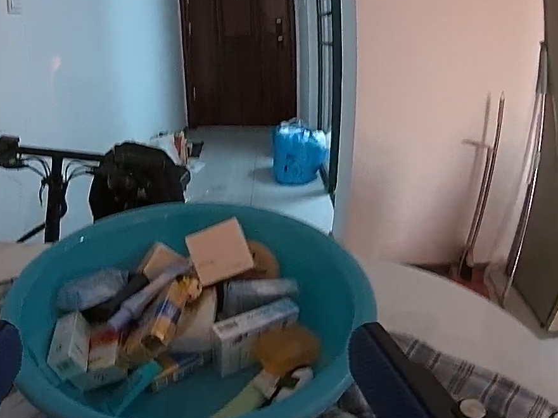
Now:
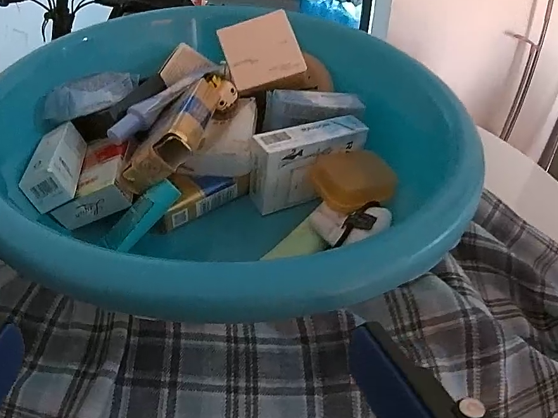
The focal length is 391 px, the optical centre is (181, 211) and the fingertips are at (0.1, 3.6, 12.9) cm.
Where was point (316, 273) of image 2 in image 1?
out of view
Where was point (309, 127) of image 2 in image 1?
[253, 314]
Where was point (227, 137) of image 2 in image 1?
[194, 323]
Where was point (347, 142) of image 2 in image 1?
[282, 322]
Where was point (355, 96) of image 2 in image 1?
[292, 280]
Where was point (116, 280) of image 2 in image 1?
out of view
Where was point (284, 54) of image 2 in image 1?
[236, 255]
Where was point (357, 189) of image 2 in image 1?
[286, 358]
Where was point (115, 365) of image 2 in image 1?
out of view
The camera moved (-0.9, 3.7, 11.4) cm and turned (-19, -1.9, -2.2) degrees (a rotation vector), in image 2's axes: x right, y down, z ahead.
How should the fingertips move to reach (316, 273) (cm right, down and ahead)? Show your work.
Same point in image 1: out of view, so can't triangulate
Depth ≈ 12.3 cm
Right of the camera ≈ 4.5 cm
Down from the camera ≈ 2.1 cm
From the fingertips = (right, down, depth) − fingertips = (4.5, 2.1, 12.3) − (0.1, 3.6, 12.9) = (4.4, -1.5, -0.6) cm
Between the fingers? maybe
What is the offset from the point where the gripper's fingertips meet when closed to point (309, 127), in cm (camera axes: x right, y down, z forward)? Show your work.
Same point in image 1: (253, 314)
Lens distortion: too large to triangulate
Depth ≈ 25.6 cm
Right of the camera ≈ 8.8 cm
Down from the camera ≈ -5.8 cm
From the fingertips = (right, down, depth) − fingertips = (8.8, -5.8, 25.6) − (0.1, 3.6, 12.9) = (8.7, -9.4, 12.7) cm
Between the fingers? no
